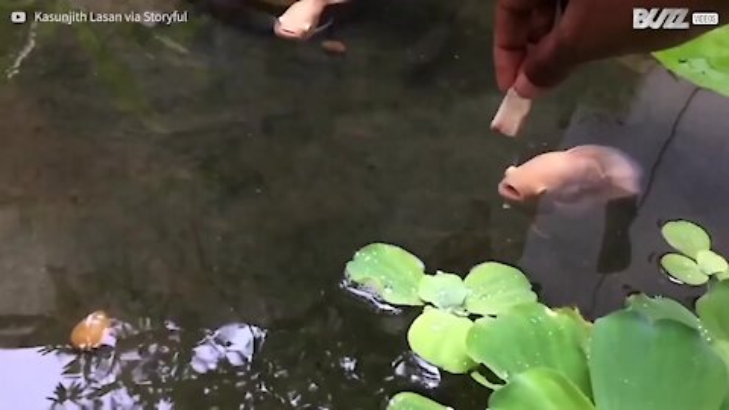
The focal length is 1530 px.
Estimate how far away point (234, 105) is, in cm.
129.6
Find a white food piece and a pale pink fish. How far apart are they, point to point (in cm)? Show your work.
White food piece: at (511, 114), depth ≈ 121.3 cm
Pale pink fish: at (573, 178), depth ≈ 121.6 cm
Gap in the image plane ≈ 7.1 cm
Depth gap = 121.6 - 121.3 = 0.3 cm
Distance = √(gap in the image plane² + depth gap²) = √(7.1² + 0.3²) = 7.1 cm
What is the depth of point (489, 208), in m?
1.212
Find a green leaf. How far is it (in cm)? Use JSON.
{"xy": [530, 343], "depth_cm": 101.3}
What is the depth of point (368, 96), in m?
1.317
